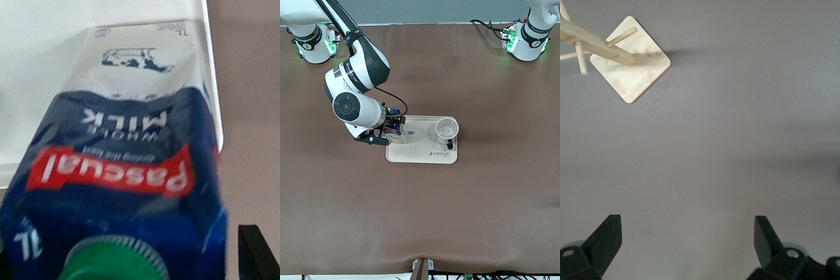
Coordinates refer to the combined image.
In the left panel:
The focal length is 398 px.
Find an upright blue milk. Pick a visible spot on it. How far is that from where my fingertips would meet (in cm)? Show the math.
Where the fingertips would meet: at (131, 235), depth: about 16.4 cm
Upright blue milk: at (119, 192), depth: about 10.7 cm
Ahead = object depth - fingertip depth = 10.7 - 16.4 = -5.7 cm
Right of the fingertips: about 0.1 cm
Down from the fingertips: about -3.2 cm
Distance = sqrt(ahead^2 + right^2 + down^2) = sqrt((-5.7)^2 + 0.1^2 + (-3.2)^2) = 6.5 cm
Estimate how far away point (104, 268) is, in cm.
9.5
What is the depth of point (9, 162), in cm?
35.6
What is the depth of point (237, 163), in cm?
33.9
